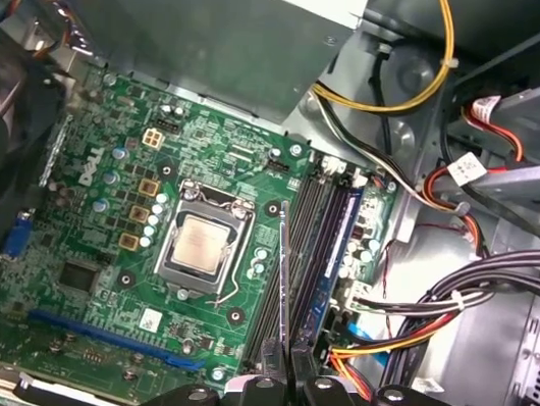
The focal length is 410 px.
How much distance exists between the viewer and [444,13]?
22.0 centimetres

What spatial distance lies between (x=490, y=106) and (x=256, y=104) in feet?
0.455

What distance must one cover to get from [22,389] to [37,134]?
4.85 inches

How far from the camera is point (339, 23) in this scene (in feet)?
0.451

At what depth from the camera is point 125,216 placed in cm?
26.0

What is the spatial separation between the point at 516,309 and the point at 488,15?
0.219 m

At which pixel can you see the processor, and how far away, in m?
[200,245], 0.260 m

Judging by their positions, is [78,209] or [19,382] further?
[78,209]

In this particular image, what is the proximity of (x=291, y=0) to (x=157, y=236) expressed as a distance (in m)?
0.174

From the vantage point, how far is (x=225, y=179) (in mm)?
270

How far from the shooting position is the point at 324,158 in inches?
10.74

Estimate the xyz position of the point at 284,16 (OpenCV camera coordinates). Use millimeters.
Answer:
(5, -67, 145)

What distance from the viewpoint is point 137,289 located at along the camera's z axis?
0.260 m

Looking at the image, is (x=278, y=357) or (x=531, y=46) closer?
(x=278, y=357)

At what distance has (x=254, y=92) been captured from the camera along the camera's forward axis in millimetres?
238

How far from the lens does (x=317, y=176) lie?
0.883 ft

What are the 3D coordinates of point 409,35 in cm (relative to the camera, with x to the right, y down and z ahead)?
(10.4, -12.5, 30.0)

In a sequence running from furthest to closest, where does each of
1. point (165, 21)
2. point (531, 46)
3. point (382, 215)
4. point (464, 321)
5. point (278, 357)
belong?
point (464, 321) > point (382, 215) > point (531, 46) > point (165, 21) > point (278, 357)
